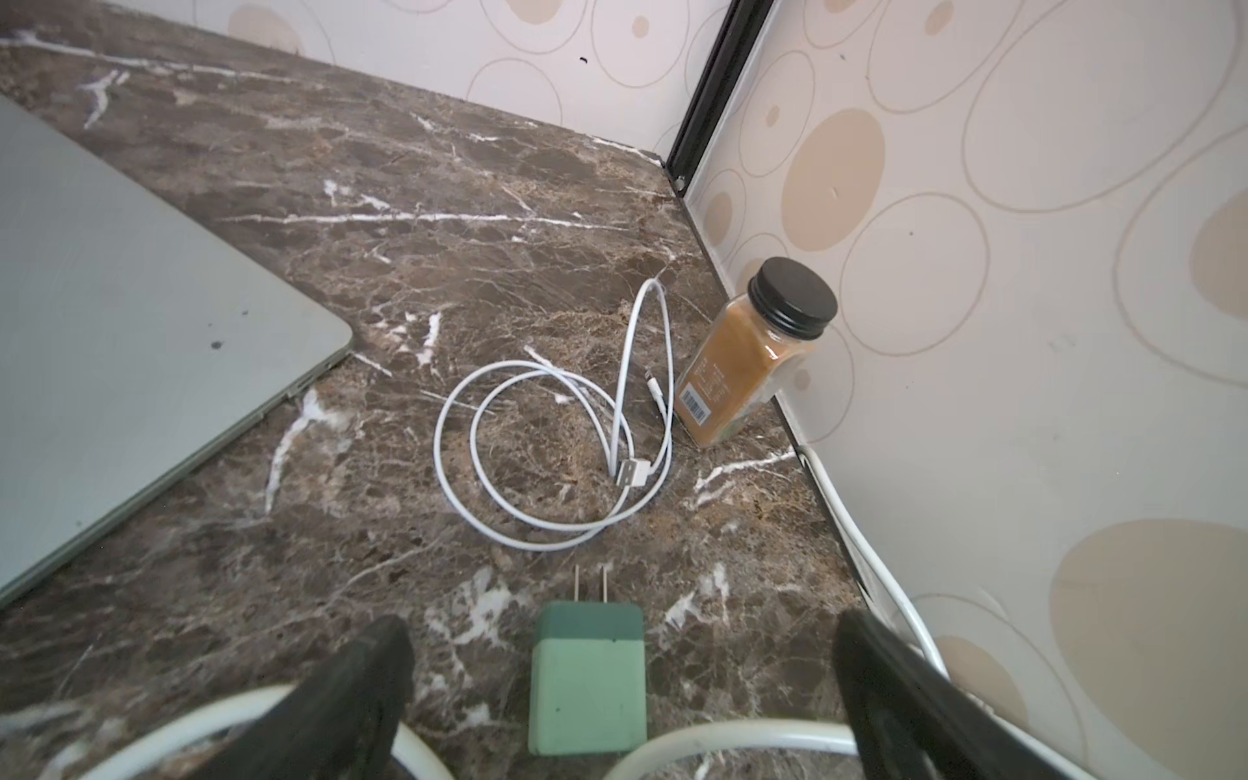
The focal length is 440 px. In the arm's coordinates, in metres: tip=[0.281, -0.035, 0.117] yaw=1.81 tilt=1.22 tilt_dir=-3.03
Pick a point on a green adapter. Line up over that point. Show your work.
Green adapter: at (587, 690)
Spot straight below the gripper: (544, 702)
Gap right in the picture ≈ 0.015 m
Gap up in the picture ≈ 0.003 m
Picture right, in the arm's axes = (cos(yaw), sin(yaw)) = (cos(1.81), sin(1.81)) = (-0.237, 0.972)
Picture up, in the arm's axes = (-sin(yaw), cos(yaw)) = (-0.972, -0.237)
Move = gap right × picture right + gap up × picture up = 0.015 × (-0.237, 0.972) + 0.003 × (-0.972, -0.237) = (-0.006, 0.014) m
Goal = tip + move = (0.281, -0.035) + (-0.006, 0.014) = (0.275, -0.021) m
Distance to move = √((-0.006)² + 0.014²) = 0.015 m
Lined up already (within 0.02 m)? 0.015 < 0.02, so yes
